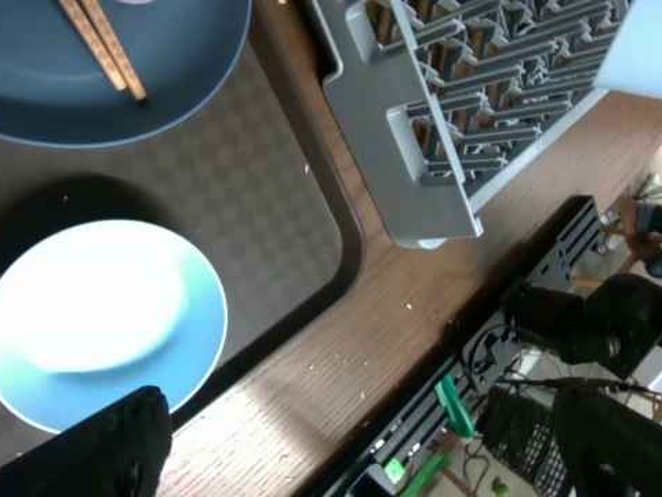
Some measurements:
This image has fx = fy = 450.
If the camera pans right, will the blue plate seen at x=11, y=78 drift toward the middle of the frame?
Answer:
no
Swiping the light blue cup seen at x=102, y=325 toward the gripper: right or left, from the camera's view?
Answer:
right
